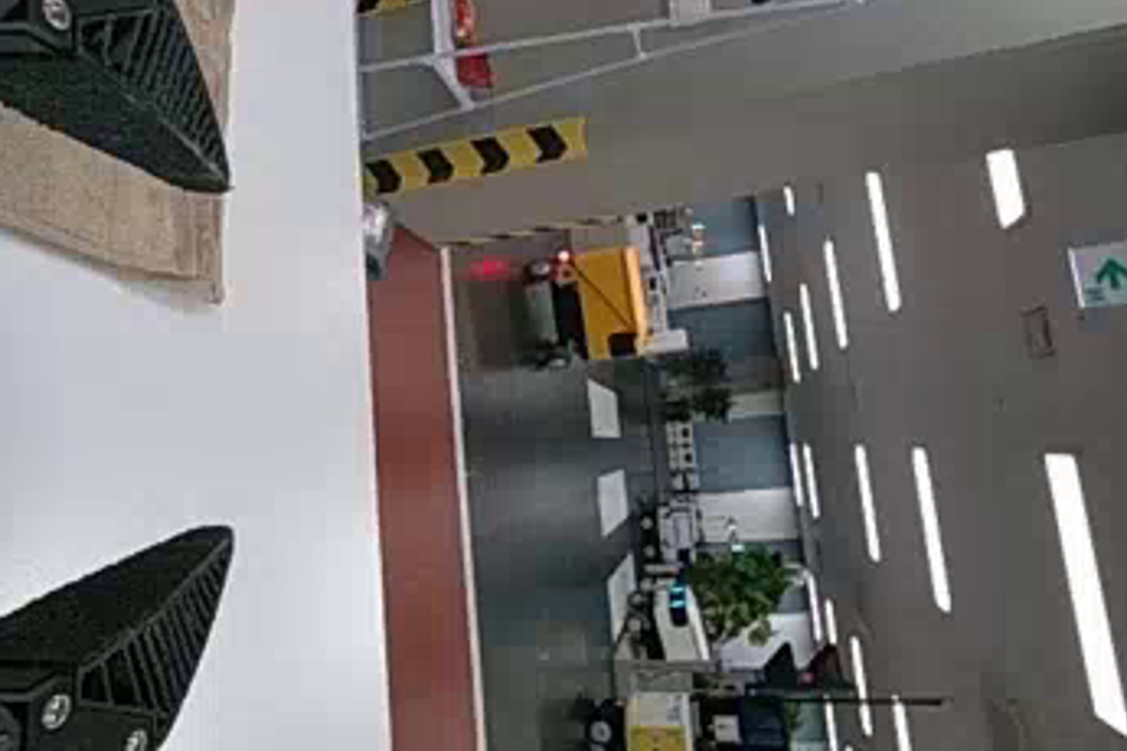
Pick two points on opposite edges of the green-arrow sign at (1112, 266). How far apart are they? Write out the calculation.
Actual span ≈ 23.6 cm
Edges: (1109, 241), (1118, 306)
Apparent span = √((1118 − 1109)² + (306 − 241)²) = 66 px
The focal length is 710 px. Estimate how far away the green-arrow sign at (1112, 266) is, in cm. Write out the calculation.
Depth = focal length × actual span ÷ apparent span = 710 × 23.6 ÷ 66 = 253.9 cm
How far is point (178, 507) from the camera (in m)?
0.36
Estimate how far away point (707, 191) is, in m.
2.68
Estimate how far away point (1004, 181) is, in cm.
358.5
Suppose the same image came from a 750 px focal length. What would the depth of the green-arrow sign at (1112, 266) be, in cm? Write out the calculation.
Depth = focal length × actual span ÷ apparent span = 750 × 23.6 ÷ 66 = 268.2 cm
